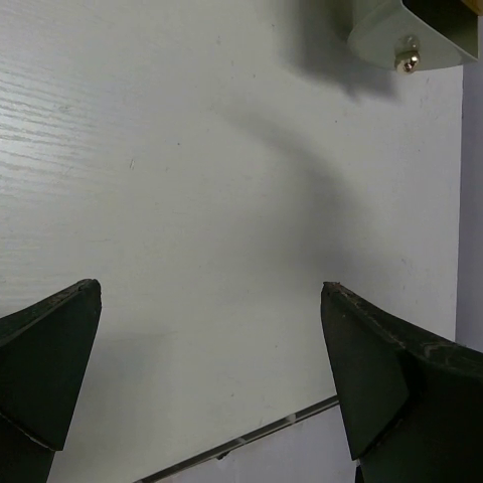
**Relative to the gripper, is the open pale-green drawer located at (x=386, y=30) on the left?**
No

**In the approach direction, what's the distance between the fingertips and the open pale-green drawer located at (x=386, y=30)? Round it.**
Roughly 10 inches ahead of the tips.

